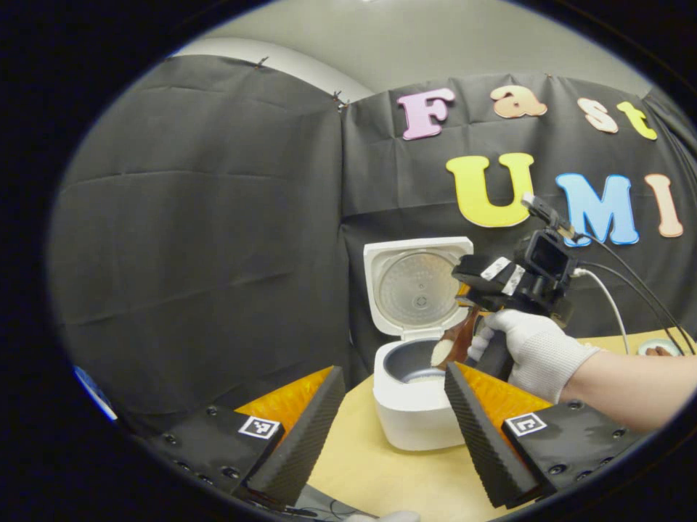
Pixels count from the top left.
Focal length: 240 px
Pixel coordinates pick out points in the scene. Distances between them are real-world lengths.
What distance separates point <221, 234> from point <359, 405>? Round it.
Approx. 71 centimeters
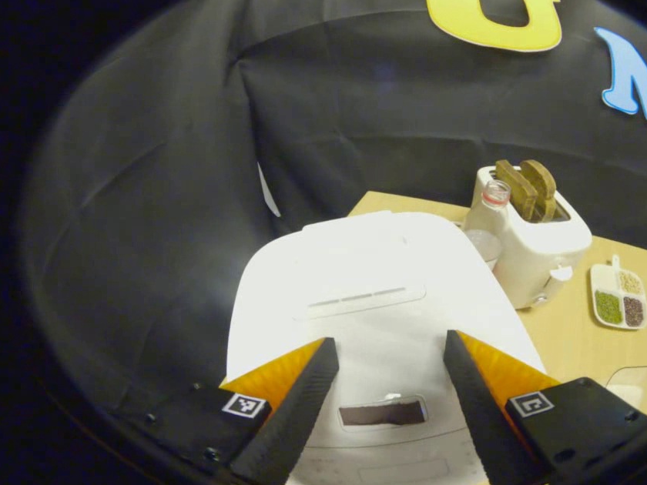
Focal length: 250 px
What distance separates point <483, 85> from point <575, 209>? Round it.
Approx. 38 centimeters
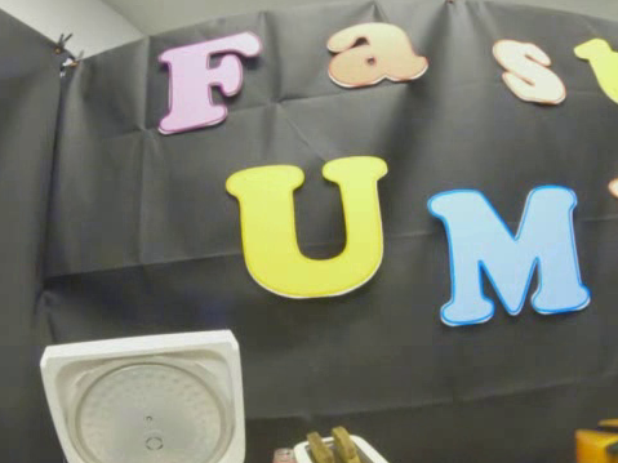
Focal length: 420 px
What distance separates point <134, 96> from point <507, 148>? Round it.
Approx. 99 centimeters
